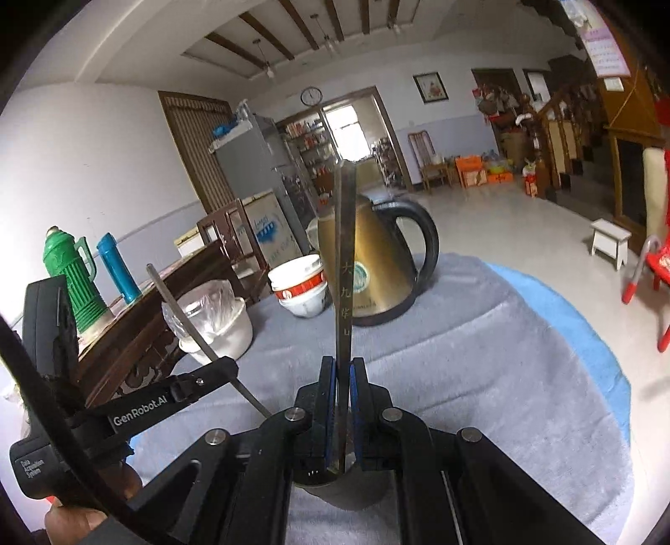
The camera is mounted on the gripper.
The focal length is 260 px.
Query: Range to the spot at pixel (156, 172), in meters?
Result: about 1.623 m
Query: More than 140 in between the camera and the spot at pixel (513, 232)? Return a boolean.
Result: false
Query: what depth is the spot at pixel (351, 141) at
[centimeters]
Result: about 401.9 cm
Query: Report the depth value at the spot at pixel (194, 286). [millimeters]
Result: about 745 mm
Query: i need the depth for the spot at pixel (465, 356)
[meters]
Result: about 0.310 m
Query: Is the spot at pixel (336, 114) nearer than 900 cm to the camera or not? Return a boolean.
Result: true
